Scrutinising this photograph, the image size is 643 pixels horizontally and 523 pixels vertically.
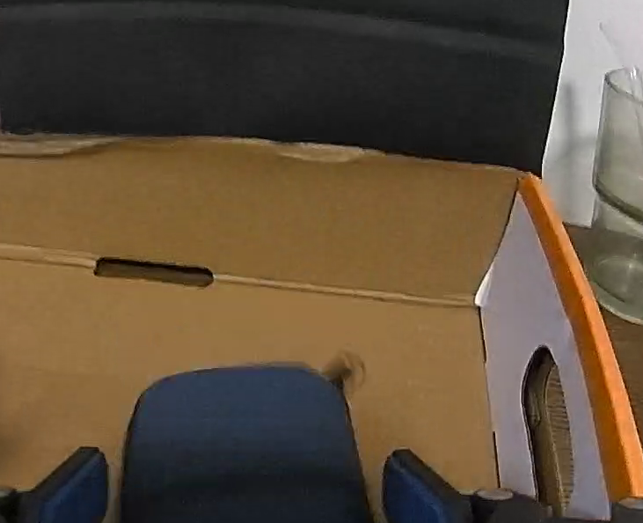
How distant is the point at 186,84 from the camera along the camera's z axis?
27.9cm

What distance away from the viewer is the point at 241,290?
0.987 ft

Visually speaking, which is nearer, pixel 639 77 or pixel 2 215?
pixel 2 215

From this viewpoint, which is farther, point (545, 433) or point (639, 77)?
point (639, 77)

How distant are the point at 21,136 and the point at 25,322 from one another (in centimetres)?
8.7

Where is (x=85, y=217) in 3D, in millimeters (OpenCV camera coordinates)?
(-111, -22, 296)

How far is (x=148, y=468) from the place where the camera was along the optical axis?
176 millimetres

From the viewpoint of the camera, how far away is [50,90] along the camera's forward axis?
28.5 cm

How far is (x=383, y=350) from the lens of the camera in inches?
10.68

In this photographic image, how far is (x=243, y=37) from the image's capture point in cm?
26.6

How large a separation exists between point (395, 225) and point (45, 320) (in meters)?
0.16

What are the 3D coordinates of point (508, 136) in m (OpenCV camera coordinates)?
(0.078, -0.052, 0.259)

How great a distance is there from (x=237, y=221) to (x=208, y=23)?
0.290ft

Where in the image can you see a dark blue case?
(243, 464)

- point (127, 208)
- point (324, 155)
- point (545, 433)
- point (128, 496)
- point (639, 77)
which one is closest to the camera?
point (128, 496)

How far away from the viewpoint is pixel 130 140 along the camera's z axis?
27.3 centimetres

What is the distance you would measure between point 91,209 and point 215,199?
0.06 meters

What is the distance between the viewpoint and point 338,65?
0.867 feet
